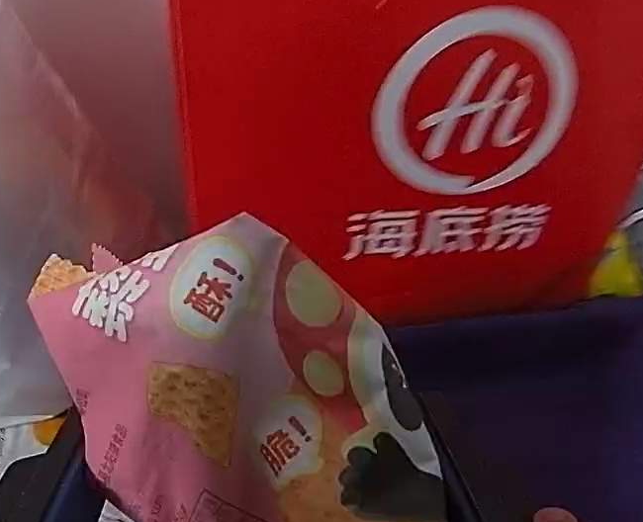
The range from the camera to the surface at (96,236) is 240 millimeters.
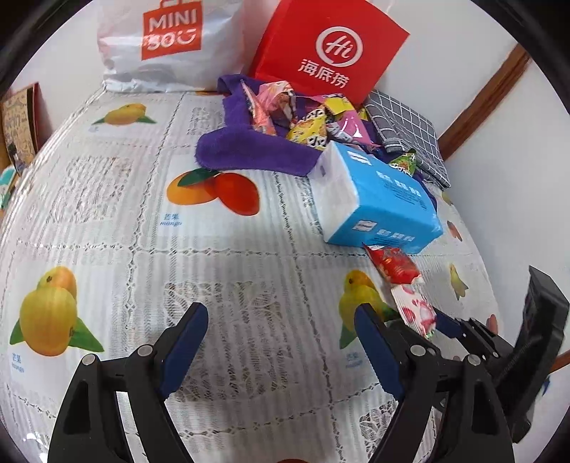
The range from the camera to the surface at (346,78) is 302 millimeters.
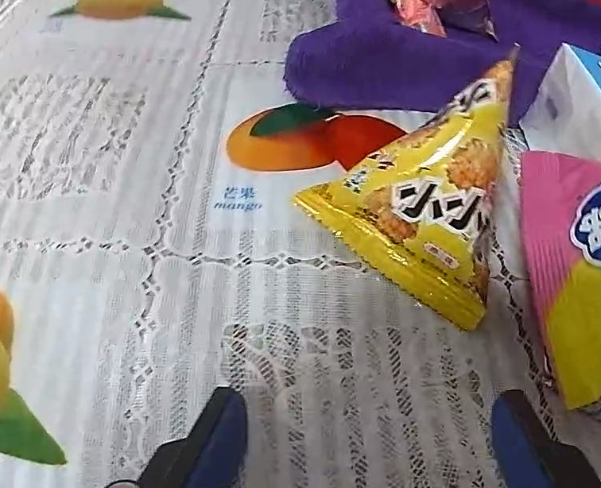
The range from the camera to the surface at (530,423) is 88 millimeters.
